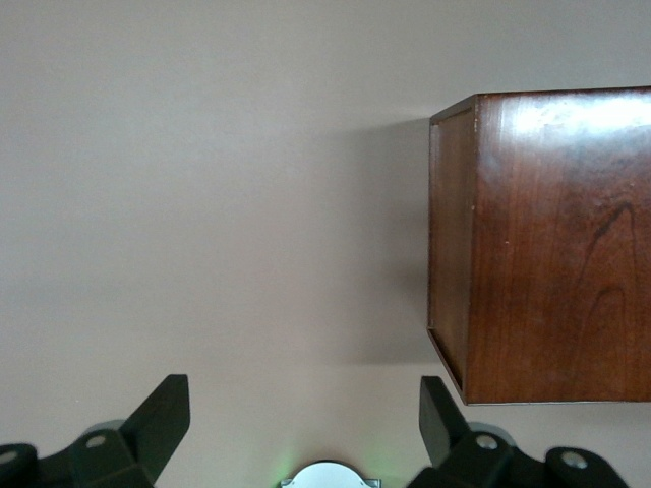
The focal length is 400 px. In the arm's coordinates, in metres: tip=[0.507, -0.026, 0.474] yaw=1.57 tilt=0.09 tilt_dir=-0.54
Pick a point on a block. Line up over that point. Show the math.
Block: pixel (539, 307)
Spot straight below the gripper: (336, 237)
Error right in the image ≈ 0.228 m
Error up in the image ≈ -0.051 m
Image right, in the arm's axes = (cos(yaw), sin(yaw)) = (cos(1.57), sin(1.57)) = (0.001, 1.000)
Image up, in the arm's axes = (-sin(yaw), cos(yaw)) = (-1.000, 0.001)
Move = error right × image right + error up × image up = 0.228 × (0.001, 1.000) + (-0.051) × (-1.000, 0.001) = (0.051, 0.228) m
New position = tip + move = (0.507, -0.026) + (0.051, 0.228) = (0.558, 0.202) m
Length of the move = √(0.051² + 0.228²) = 0.234 m
Already lined up (within 0.02 m)? 0.234 ≥ 0.02, so no
